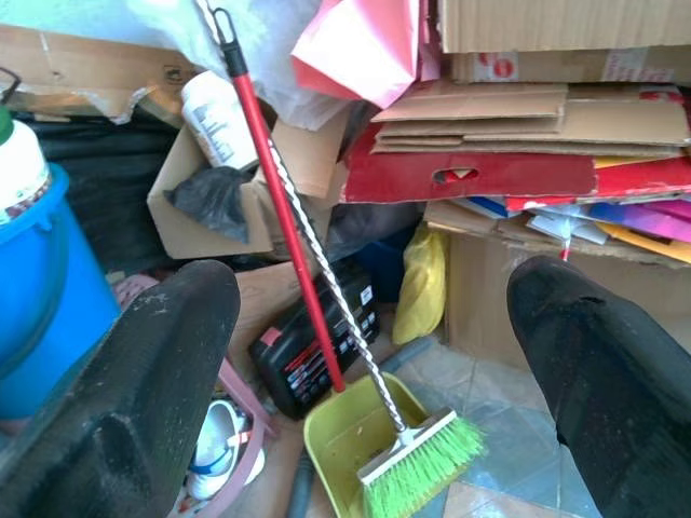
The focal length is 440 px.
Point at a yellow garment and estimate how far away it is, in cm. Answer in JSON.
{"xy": [423, 290], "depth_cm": 91.4}
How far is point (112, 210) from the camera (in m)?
0.781
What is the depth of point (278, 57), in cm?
71.2
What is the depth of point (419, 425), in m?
0.820
